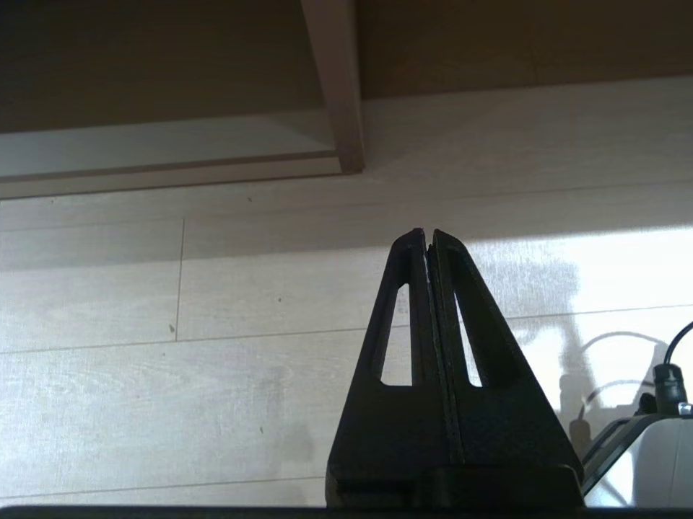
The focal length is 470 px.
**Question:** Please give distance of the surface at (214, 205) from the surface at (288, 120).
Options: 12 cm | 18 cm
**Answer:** 18 cm

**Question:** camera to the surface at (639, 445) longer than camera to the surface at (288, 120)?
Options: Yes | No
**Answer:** No

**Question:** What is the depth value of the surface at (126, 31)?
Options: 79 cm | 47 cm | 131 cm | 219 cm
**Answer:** 79 cm

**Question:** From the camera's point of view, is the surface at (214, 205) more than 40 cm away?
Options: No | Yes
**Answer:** Yes

